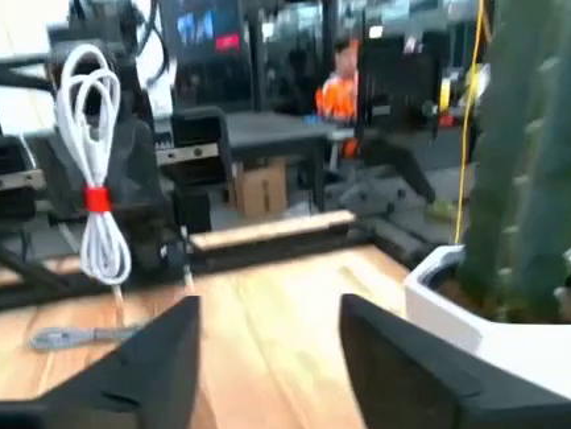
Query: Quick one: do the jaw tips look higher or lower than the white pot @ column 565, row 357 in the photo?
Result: The jaw tips are higher in the photo.
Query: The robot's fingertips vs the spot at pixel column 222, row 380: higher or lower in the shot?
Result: In the shot, the robot's fingertips appear higher than the spot at pixel column 222, row 380.
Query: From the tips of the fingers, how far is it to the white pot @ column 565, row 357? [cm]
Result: Around 23.6 cm, I'd say.
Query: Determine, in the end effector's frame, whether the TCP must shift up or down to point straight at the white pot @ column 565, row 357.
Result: Shift down.
